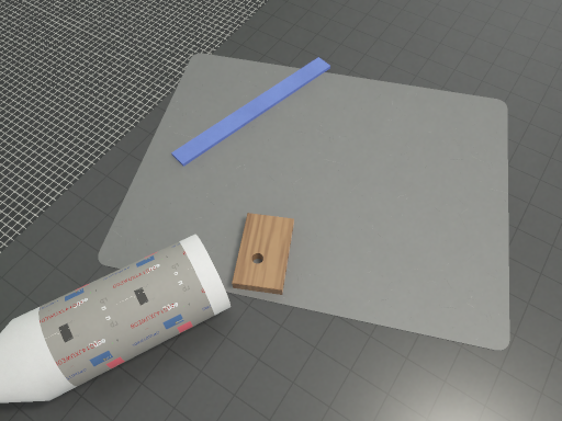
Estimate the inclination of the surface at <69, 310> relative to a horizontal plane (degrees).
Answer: 11
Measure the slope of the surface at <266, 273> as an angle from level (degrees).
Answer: 0
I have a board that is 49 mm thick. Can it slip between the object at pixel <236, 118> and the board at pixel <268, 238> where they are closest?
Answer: Yes
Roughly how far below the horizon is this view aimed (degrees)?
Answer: 58
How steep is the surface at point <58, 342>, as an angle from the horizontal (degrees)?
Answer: 22
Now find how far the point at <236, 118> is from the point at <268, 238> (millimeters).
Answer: 161
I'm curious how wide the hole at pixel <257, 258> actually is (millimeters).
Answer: 11
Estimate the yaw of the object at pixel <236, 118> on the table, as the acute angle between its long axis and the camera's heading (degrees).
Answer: 49
